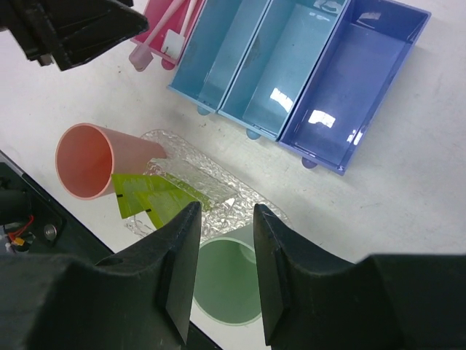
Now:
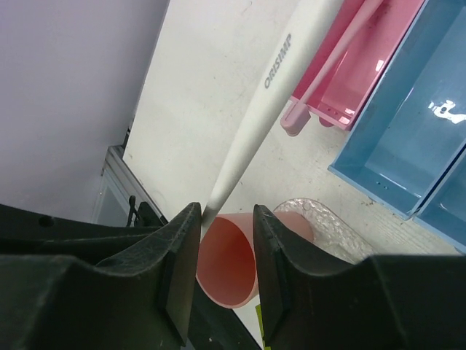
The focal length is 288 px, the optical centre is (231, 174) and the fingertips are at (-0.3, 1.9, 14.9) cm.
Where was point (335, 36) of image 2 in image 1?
out of view
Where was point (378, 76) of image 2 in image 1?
[195, 20]
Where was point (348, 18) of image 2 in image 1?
out of view
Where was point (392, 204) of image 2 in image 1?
[206, 105]
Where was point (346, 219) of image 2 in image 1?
[189, 140]
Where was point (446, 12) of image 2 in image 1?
out of view
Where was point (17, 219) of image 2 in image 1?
out of view
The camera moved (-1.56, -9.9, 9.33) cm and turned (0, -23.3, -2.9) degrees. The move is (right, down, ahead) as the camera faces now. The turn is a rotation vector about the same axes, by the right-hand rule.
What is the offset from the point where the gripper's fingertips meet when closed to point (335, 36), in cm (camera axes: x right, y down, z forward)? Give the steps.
In image 1: out of view, so can't triangulate
Estimated depth ≈ 26.6 cm
Right of the camera ≈ 9.7 cm
Down from the camera ≈ -12.9 cm
Offset = (right, down, depth) − fingertips = (9.7, -12.9, 26.6) − (-0.3, 1.9, 14.9) = (10.0, -14.8, 11.7) cm
Between the fingers? no
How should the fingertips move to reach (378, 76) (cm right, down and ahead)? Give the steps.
In image 1: (195, 20)
Lens distortion: small
With the camera's turn undone = (195, 20) rotated by (0, 23.3, 2.9) degrees = (323, 15)
Parallax in y = 15 − 76 = -61 px
Pixels from centre = 15 − 174 = -159 px
Depth = (focal length × move down − pixels from centre × move ahead) / parallax = (288 × (-9.9) − (-159) × 9.33) / (-61) = (-2851.2 − (-1483.47)) / (-61) = -1367.73 / (-61) = 22.4 cm
Right of the camera ≈ 11.6 cm
Down from the camera ≈ -7.7 cm
Offset = (right, down, depth) − fingertips = (11.6, -7.7, 22.4) − (-0.3, 1.9, 14.9) = (11.9, -9.6, 7.5) cm
Between the fingers? no
